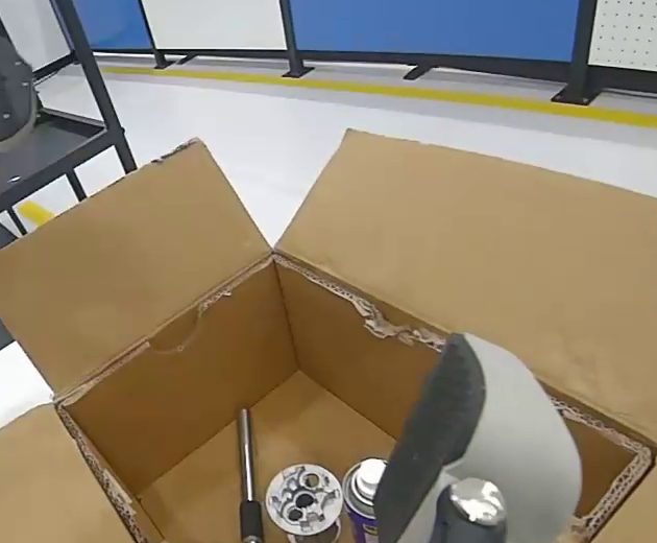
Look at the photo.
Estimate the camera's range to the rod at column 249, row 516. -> 40.9 cm
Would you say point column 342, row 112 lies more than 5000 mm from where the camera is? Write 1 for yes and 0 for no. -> 0
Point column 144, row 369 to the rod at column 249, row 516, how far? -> 15.4 cm
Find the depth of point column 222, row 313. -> 44.3 cm
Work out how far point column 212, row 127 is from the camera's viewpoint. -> 263.7 cm
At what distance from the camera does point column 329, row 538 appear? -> 37.7 cm
